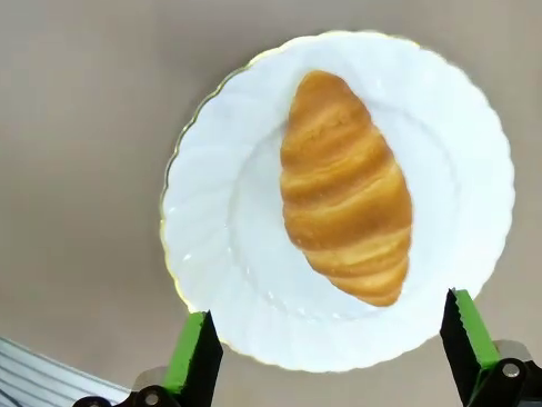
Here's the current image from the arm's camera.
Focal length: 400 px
- Check whether the distance from the camera to point (178, 185) exceeds 10 centimetres.
- yes
- Does the camera see point (259, 294) at a greater distance than point (0, 351)?
- no
- Estimate how far from the lens point (401, 356) is. Round it. Reply in plain English.
- The depth is 30 centimetres.
- is point (243, 296) nearer to camera compared to point (219, 77)
- no
- What depth does the camera see point (282, 258) at? Round it. Reply in plain English.
- 25 centimetres.
- Distance from point (219, 77) to point (401, 356)? Round it. Reply in plain English.
- 25 centimetres or so.
- Compute the norm of the vector from point (178, 185) to point (282, 258). Round it. Reply in plain English.
- That's roughly 8 centimetres.
